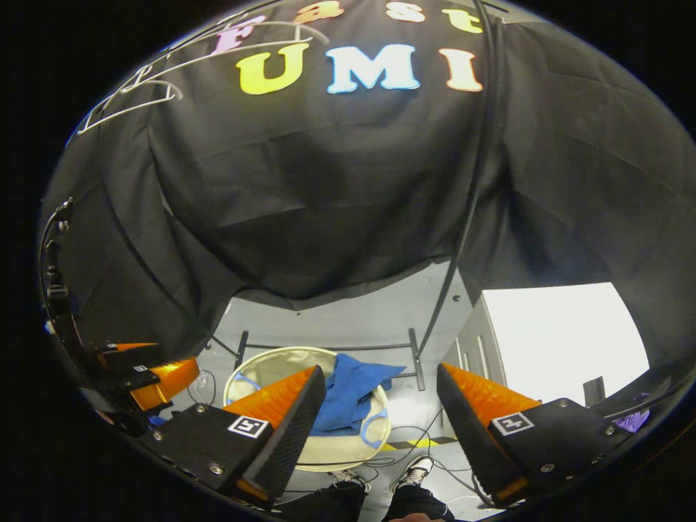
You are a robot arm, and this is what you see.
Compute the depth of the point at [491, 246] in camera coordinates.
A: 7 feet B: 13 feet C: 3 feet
C: 3 feet
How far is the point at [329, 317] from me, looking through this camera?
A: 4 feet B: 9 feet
A: 4 feet
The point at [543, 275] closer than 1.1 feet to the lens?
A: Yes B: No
B: No
